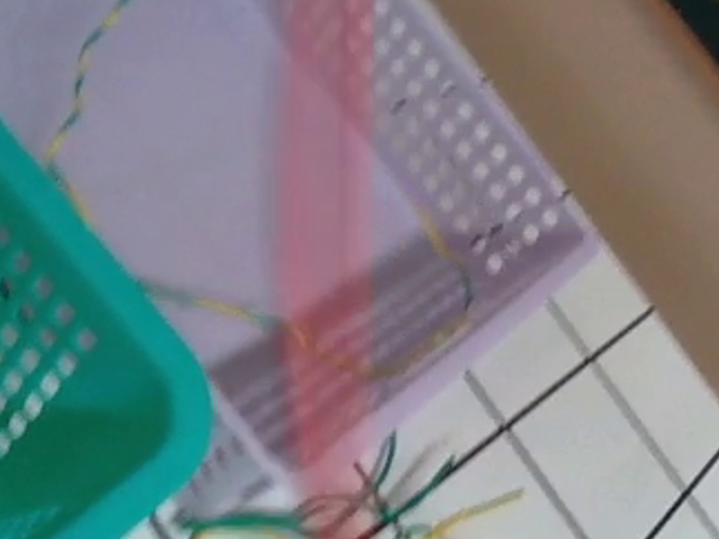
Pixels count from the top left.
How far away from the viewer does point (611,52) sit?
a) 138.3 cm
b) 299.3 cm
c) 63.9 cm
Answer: c)
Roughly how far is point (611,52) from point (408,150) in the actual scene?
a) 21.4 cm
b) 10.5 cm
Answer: a)
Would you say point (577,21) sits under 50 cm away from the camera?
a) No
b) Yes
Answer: a)
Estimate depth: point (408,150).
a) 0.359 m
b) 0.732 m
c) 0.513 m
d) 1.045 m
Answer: c)
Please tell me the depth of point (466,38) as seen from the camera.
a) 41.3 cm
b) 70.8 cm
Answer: b)
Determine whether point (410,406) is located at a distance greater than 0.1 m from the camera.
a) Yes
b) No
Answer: a)
